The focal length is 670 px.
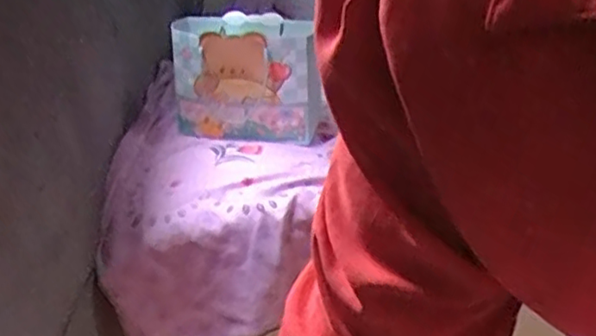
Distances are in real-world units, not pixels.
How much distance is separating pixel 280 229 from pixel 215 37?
1.005 feet

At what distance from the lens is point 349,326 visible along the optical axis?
0.315 m

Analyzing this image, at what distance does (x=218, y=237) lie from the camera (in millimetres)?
970

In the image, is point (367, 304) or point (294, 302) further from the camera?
point (294, 302)

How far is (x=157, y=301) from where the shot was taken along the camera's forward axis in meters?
0.981

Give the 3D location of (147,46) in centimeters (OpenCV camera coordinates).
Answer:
(-30.9, -24.9, 135.8)

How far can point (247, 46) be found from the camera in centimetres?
102.8

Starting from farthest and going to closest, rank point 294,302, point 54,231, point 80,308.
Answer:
point 80,308
point 54,231
point 294,302

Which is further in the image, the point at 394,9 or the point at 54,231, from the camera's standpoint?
the point at 54,231

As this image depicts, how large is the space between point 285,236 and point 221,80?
0.903ft

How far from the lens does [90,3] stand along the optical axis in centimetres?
107.2

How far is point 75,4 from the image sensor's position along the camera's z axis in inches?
39.47

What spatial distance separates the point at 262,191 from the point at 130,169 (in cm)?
20.8

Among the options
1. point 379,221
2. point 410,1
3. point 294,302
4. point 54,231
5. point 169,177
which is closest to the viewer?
point 410,1

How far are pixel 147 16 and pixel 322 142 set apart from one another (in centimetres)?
53.1

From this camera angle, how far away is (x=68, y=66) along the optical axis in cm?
93.2

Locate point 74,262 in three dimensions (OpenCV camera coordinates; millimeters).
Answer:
(-296, 125, 879)

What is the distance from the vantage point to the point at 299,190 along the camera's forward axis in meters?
0.976

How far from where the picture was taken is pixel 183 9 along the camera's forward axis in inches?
67.73

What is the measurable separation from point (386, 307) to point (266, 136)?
2.691 feet

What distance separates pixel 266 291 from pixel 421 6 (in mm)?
828

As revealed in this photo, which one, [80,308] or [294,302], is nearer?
[294,302]

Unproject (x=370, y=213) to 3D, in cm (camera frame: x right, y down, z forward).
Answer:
(3.1, 2.0, 28.9)
